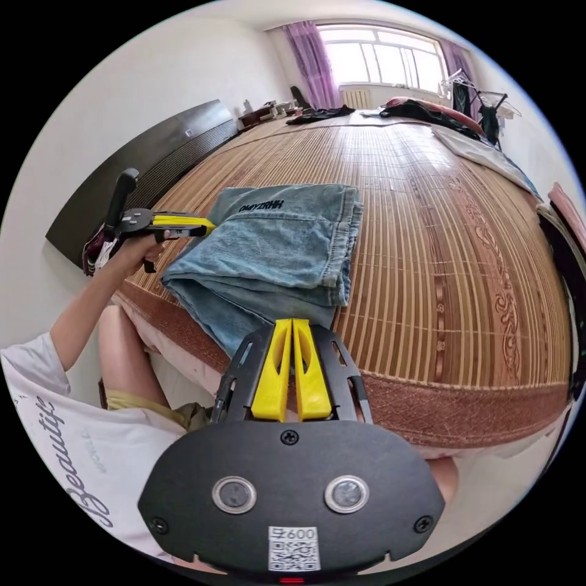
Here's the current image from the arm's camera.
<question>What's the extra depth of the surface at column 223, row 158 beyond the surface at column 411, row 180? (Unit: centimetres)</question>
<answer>85.5</answer>
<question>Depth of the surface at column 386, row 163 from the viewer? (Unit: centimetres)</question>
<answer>53.7</answer>
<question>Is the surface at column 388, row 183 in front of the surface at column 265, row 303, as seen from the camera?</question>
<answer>no</answer>
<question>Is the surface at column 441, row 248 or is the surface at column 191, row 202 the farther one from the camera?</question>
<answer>surface at column 191, row 202</answer>
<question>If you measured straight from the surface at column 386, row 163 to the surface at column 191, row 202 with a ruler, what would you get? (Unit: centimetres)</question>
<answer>113.7</answer>
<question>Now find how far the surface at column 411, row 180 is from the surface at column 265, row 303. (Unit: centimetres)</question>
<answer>66.6</answer>
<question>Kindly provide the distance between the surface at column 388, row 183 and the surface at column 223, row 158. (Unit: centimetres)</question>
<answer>169.2</answer>
